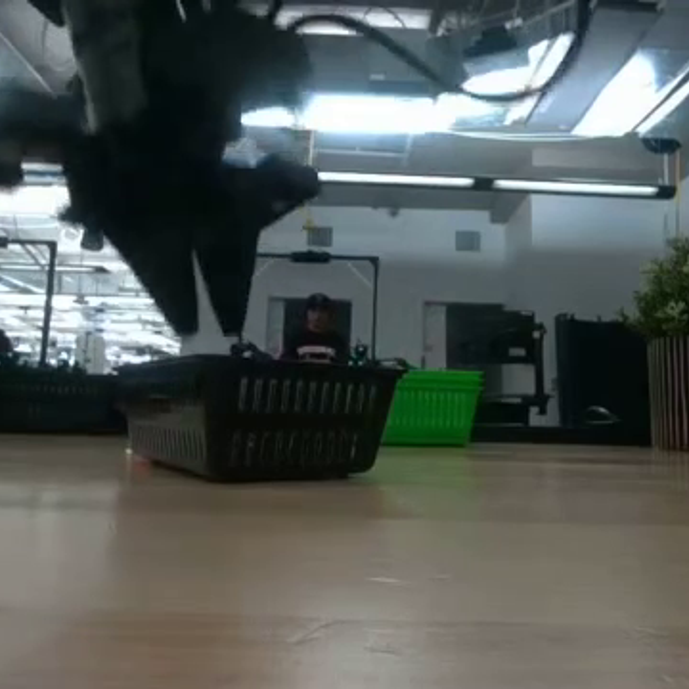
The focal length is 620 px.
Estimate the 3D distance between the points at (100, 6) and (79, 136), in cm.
7.6
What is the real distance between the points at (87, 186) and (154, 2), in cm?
10.5
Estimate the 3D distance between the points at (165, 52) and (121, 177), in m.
0.06
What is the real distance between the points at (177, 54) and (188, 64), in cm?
0.9
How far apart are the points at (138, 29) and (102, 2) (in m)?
0.03
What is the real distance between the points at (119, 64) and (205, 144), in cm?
5.3
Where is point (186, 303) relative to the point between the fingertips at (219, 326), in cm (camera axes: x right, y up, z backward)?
-1.0, 1.0, 1.7
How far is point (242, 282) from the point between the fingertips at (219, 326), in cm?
2.6
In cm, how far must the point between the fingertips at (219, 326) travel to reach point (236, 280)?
2.6
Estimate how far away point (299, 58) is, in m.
0.28
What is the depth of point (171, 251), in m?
0.27
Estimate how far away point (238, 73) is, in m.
0.25
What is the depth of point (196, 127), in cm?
29.8
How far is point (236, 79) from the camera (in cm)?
26.7
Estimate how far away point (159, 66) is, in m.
0.27
